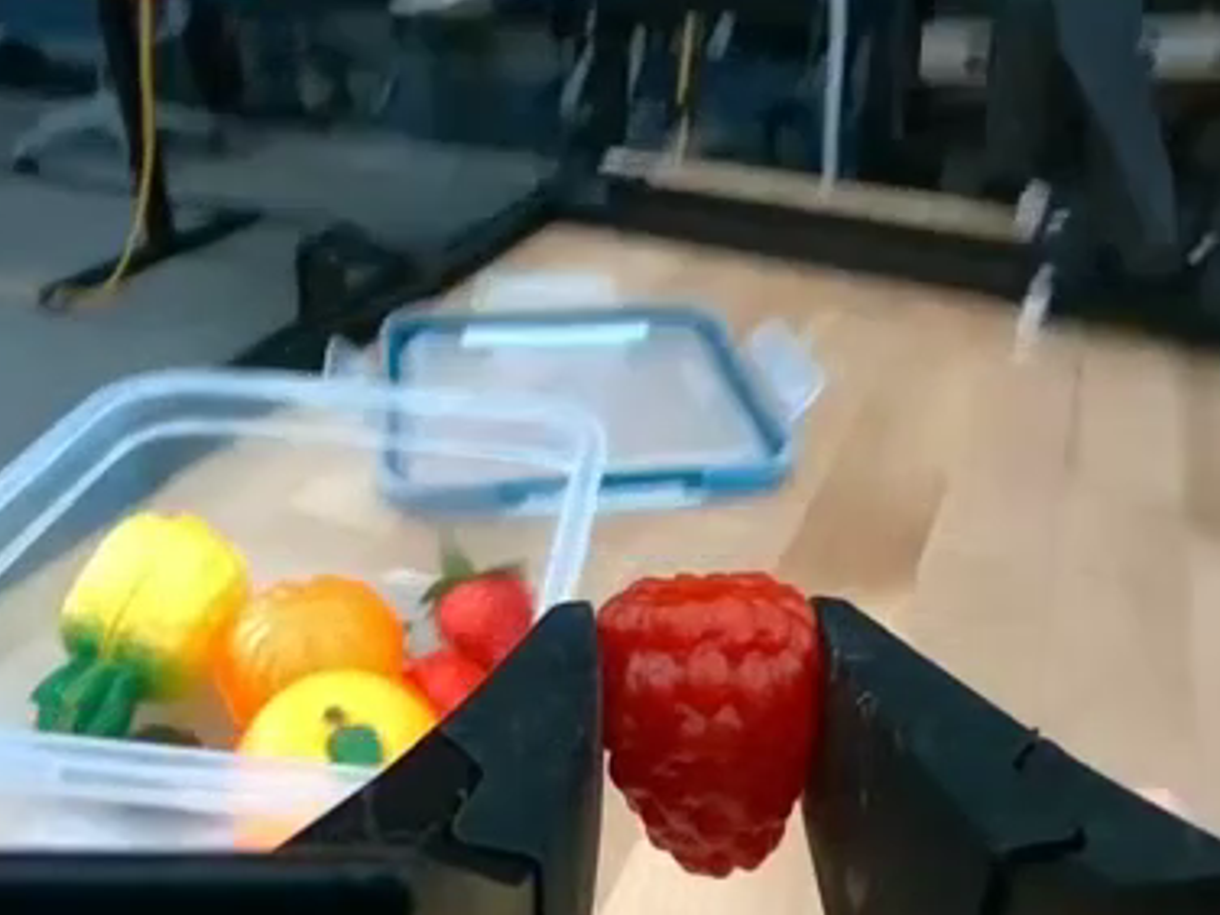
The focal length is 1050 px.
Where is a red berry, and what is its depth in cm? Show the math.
Position in the image: (708, 640)
Opposite edges: (706, 574), (724, 875)
Size in pixels = √((724 - 706)² + (875 - 574)²) = 302 px
Real size ≈ 2.8 cm
Distance from the camera = focal length · real size / size in pixels = 1050 · 2.8 / 302 = 9.7 cm
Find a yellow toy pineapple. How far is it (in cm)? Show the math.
Position in the image: (160, 588)
Opposite edges: (65, 602), (216, 661)
Size in pixels = √((216 - 65)² + (661 - 602)²) = 162 px
Real size ≈ 4.5 cm
Distance from the camera = focal length · real size / size in pixels = 1050 · 4.5 / 162 = 29.2 cm
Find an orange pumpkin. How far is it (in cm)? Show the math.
Position in the image: (319, 624)
Opposite edges: (215, 669), (394, 610)
Size in pixels = √((394 - 215)² + (669 - 610)²) = 188 px
Real size ≈ 5.1 cm
Distance from the camera = focal length · real size / size in pixels = 1050 · 5.1 / 188 = 28.5 cm
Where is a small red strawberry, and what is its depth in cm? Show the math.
Position in the image: (478, 598)
Opposite edges: (461, 654), (494, 569)
Size in pixels = √((494 - 461)² + (654 - 569)²) = 91 px
Real size ≈ 2.8 cm
Distance from the camera = focal length · real size / size in pixels = 1050 · 2.8 / 91 = 32.3 cm
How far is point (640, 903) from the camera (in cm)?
26.4
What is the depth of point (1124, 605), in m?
0.373
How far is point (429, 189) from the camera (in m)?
3.465
